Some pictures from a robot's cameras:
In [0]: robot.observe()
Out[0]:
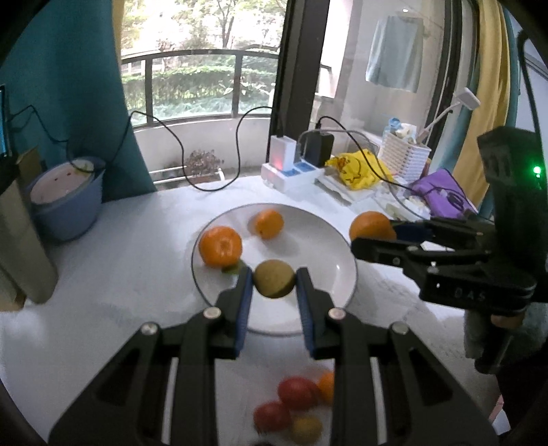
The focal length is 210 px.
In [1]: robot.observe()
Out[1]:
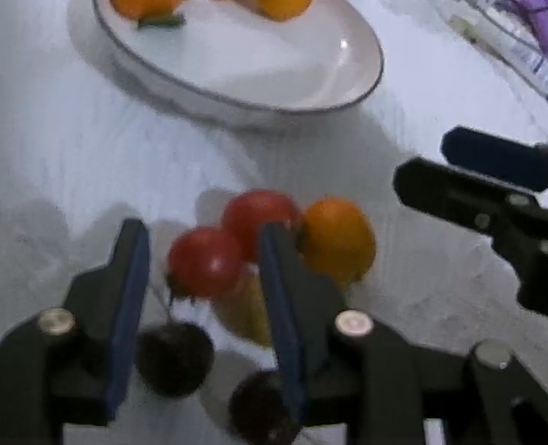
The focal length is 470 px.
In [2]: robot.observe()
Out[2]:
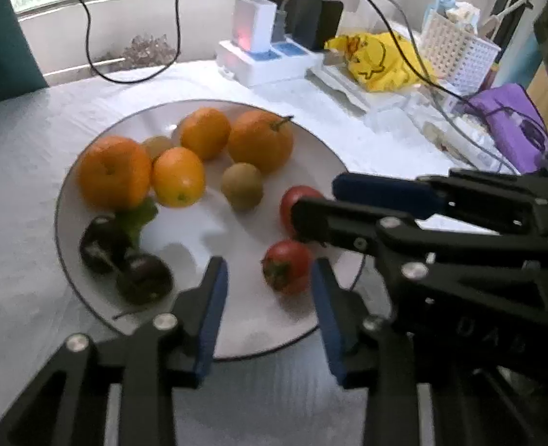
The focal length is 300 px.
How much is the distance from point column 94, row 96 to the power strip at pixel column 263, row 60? roughly 17.2 cm
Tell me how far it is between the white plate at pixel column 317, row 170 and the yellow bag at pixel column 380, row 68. roughly 16.4 cm
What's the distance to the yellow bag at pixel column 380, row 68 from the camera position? roughly 26.7 cm
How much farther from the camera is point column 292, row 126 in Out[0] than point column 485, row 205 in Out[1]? 28.3 cm
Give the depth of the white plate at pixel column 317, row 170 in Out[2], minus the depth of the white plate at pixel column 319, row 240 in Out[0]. -6.3 cm
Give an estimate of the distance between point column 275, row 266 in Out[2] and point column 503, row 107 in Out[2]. roughly 40.2 cm
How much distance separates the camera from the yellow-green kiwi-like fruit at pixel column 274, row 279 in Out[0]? roughly 11.2 cm
